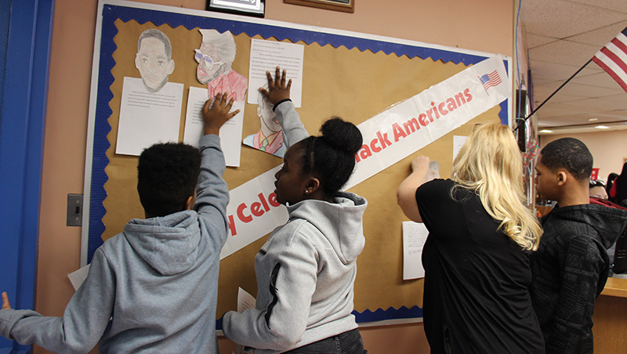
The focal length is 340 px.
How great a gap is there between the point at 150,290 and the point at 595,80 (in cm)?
540

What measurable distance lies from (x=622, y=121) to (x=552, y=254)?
7966 mm

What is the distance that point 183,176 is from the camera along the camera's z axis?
2.77 ft

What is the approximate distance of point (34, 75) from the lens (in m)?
1.14

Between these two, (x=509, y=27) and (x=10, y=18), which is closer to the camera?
(x=10, y=18)

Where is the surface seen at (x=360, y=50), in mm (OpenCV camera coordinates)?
(203, -542, 1452)

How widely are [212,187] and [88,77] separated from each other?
671 millimetres

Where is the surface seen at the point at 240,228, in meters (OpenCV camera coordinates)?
(-0.28, 0.20, 1.31)

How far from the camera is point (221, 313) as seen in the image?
1.30 meters

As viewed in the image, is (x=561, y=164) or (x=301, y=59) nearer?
(x=561, y=164)

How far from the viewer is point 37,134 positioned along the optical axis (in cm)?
115

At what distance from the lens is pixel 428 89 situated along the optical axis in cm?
154

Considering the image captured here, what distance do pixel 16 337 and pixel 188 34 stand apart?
1.06 metres

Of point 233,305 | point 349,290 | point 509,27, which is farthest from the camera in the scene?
point 509,27

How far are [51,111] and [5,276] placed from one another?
56cm

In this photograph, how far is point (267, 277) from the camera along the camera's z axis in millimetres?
921

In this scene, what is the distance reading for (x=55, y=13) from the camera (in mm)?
1208

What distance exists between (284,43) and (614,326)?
1.83 meters

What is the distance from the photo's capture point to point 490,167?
1042mm

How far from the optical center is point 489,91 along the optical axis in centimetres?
162

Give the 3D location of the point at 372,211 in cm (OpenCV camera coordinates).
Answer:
(26, 15, 148)

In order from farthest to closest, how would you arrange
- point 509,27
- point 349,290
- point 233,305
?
1. point 509,27
2. point 233,305
3. point 349,290

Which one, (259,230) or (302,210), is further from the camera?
(259,230)
